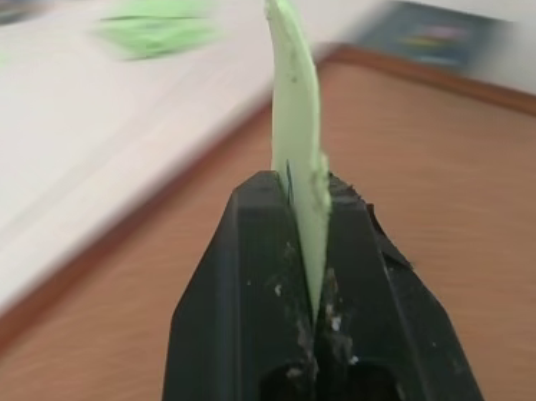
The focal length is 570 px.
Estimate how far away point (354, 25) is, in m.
0.470
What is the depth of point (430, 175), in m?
0.288
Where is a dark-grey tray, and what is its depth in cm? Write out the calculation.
Location: (430, 33)
Opposite edges: (373, 22), (486, 48)
Span in the image = sqrt((486 - 373)^2 + (48 - 22)^2) = 116 px
Physical span: about 9.1 cm
Depth = focal length * physical span / span in the image = 570 * 9.1 / 116 = 44.7 cm
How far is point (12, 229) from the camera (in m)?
0.303
